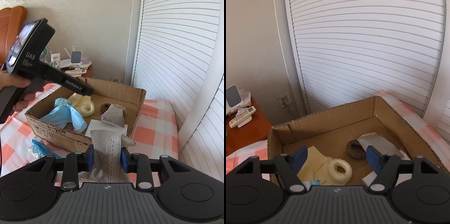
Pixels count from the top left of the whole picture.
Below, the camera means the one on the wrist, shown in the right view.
The real-world width of the brown scrunchie at [355, 149] is close to 3.2 cm.
Measured in 3D, the distance from the orange nightstand at [228, 138] to the grey pouch at [377, 142] is 52.4 cm.
The open cardboard box at [391, 109] has a depth from the camera of 26.6 cm.
